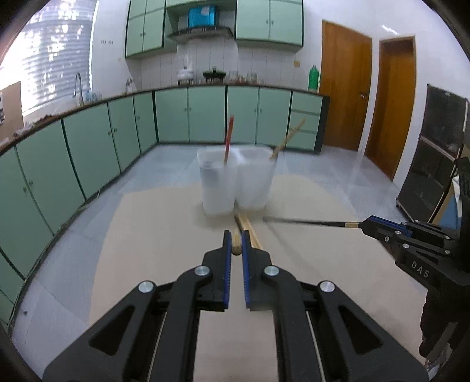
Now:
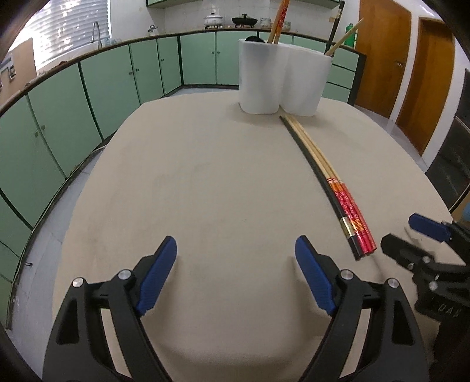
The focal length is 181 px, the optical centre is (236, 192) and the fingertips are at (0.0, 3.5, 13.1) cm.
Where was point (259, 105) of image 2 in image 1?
[217, 209]
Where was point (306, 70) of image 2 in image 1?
[253, 177]
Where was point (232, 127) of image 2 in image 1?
[195, 233]
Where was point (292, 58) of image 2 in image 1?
[240, 171]
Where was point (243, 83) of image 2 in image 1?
[203, 193]
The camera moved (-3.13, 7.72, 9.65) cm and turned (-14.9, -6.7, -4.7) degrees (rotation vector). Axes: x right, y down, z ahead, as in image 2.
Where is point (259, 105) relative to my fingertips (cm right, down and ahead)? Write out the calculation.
Match in image 1: (217, 209)
Lens distortion: too large to triangulate
Depth ≈ 26.5 cm
Right of the camera ≈ 3.7 cm
Down from the camera ≈ -14.0 cm
Offset = (right, down, depth) − fingertips = (3.7, -14.0, 26.5) − (0.0, 3.5, 13.1) = (3.7, -17.5, 13.4) cm
Would the fingertips close on that exact spot? no
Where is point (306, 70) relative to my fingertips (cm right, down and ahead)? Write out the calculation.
Match in image 1: (253, 177)
Lens distortion: too large to triangulate
Depth ≈ 21.6 cm
Right of the camera ≈ 10.8 cm
Down from the camera ≈ -18.8 cm
Offset = (right, down, depth) − fingertips = (10.8, -18.8, 21.6) − (0.0, 3.5, 13.1) = (10.8, -22.3, 8.5) cm
Would the fingertips close on that exact spot? no
